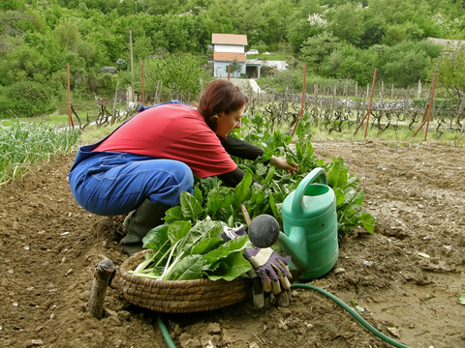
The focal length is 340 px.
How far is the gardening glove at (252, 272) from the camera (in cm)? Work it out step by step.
Opposite edges: (225, 225), (263, 308)
True size ≈ 38.8 cm
Size in the image = √((263 - 225)² + (308 - 225)²) = 91 px
Depth = focal length × true size / size in the image = 340 × 38.8 / 91 = 145.0 cm
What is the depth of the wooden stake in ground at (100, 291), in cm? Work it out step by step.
Opposite edges: (107, 257), (95, 317)
True size ≈ 24.1 cm
Size in the image = √((107 - 95)² + (317 - 257)²) = 61 px
Depth = focal length × true size / size in the image = 340 × 24.1 / 61 = 134.3 cm
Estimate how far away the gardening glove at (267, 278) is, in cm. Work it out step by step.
Opposite edges: (261, 248), (261, 308)
True size ≈ 25.8 cm
Size in the image = 308 - 248 = 60 px
Depth = focal length × true size / size in the image = 340 × 25.8 / 60 = 146.2 cm
